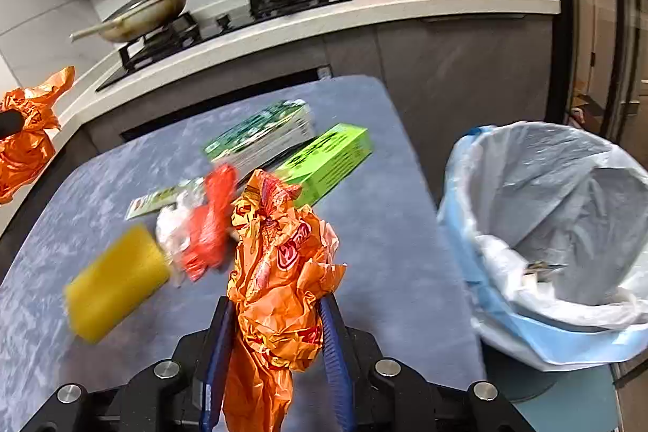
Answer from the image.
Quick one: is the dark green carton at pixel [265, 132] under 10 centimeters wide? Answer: yes
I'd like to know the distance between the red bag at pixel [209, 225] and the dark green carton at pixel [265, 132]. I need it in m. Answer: Looks like 0.125 meters.
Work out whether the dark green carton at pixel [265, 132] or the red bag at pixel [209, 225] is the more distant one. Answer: The dark green carton, it's more distant.
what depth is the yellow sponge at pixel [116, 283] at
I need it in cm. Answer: 28.3 centimeters or so.
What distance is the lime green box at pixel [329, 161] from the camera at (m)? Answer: 0.300 meters, roughly.
